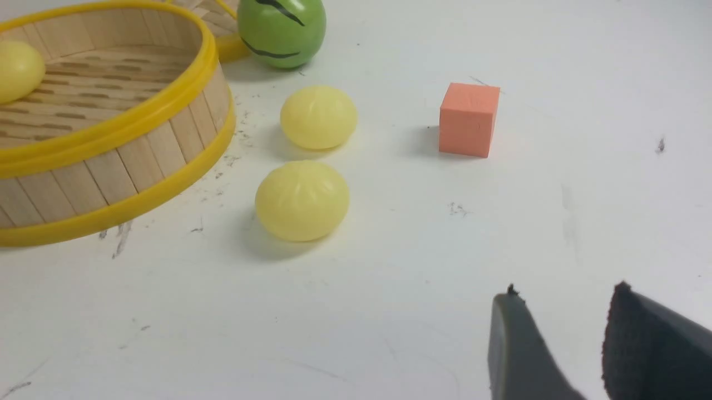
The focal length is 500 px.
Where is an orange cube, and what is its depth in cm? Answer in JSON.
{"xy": [468, 119], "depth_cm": 33.0}
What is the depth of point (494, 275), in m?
0.279
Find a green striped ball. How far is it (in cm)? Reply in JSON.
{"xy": [281, 30], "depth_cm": 40.4}
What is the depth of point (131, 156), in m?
0.304
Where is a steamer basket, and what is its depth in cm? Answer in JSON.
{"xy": [139, 161], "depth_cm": 30.9}
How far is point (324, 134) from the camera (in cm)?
34.9
